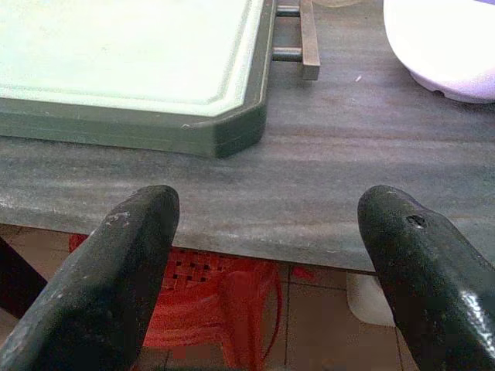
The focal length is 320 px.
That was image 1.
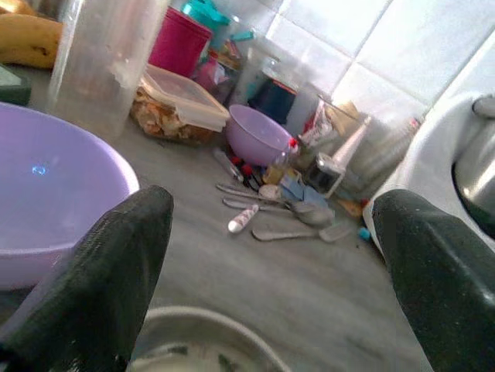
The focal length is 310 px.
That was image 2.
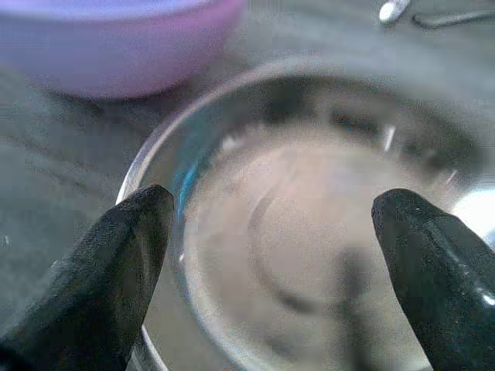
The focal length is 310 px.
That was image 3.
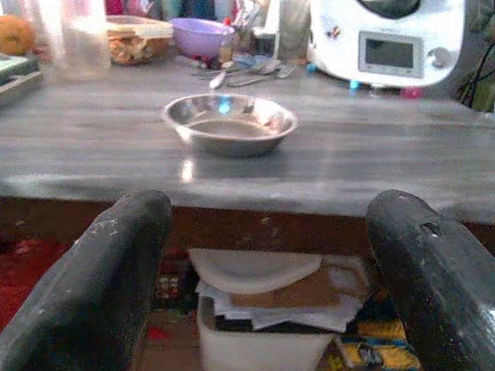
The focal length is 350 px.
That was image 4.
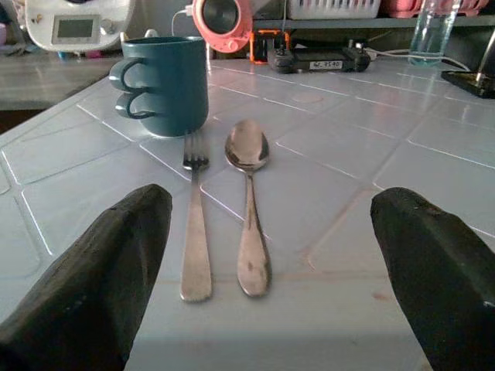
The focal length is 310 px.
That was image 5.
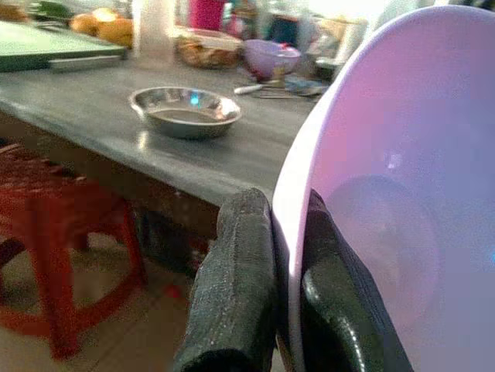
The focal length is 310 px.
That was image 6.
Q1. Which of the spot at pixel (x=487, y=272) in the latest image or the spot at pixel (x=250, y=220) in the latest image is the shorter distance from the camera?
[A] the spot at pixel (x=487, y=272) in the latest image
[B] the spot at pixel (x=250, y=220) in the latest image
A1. [B] the spot at pixel (x=250, y=220) in the latest image

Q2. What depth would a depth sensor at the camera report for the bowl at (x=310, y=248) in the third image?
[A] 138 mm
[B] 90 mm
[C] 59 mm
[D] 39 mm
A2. [A] 138 mm

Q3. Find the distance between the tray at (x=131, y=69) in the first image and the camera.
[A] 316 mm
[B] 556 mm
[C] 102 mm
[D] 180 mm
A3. [D] 180 mm

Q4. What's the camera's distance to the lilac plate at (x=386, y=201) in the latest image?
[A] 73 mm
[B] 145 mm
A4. [B] 145 mm

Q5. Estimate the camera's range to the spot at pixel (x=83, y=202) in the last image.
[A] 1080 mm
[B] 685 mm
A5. [B] 685 mm

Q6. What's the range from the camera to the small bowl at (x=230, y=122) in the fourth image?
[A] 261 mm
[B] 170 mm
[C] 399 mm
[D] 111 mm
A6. [C] 399 mm

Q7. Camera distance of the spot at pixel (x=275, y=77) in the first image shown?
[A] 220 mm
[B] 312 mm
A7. [A] 220 mm

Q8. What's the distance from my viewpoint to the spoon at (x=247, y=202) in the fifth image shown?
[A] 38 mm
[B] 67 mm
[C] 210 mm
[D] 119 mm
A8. [C] 210 mm

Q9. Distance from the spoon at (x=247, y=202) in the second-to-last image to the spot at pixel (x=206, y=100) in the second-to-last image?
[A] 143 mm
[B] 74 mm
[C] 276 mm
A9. [A] 143 mm

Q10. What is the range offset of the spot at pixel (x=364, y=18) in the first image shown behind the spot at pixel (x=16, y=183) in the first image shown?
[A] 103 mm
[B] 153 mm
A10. [B] 153 mm

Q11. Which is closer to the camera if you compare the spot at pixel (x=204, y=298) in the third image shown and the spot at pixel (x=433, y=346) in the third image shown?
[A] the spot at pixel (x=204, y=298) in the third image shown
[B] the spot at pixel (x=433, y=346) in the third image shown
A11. [B] the spot at pixel (x=433, y=346) in the third image shown

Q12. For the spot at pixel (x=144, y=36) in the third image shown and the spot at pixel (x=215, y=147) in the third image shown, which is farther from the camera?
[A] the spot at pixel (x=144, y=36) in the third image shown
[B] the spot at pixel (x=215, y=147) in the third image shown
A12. [B] the spot at pixel (x=215, y=147) in the third image shown

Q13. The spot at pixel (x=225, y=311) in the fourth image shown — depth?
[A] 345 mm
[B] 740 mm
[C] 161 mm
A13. [B] 740 mm

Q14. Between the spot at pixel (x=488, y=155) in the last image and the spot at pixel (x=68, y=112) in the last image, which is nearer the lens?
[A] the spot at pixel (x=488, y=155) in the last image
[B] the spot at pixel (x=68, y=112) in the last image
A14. [A] the spot at pixel (x=488, y=155) in the last image

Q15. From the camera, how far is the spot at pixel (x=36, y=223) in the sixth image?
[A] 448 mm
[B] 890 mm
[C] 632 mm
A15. [C] 632 mm

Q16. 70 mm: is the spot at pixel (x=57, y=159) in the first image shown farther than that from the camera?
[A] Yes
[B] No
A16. [A] Yes

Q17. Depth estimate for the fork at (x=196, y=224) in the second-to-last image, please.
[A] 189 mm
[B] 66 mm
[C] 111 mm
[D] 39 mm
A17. [A] 189 mm

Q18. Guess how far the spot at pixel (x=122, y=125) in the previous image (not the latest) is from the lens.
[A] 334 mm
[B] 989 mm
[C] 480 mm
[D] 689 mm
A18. [A] 334 mm

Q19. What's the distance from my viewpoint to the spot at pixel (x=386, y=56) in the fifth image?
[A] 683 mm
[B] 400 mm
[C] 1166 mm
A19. [A] 683 mm

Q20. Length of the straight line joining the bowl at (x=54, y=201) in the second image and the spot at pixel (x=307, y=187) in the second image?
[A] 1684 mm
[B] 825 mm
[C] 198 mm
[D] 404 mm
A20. [D] 404 mm

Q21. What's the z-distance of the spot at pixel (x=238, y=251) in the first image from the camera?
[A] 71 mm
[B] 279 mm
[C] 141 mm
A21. [C] 141 mm

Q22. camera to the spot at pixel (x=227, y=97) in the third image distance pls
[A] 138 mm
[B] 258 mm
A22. [A] 138 mm

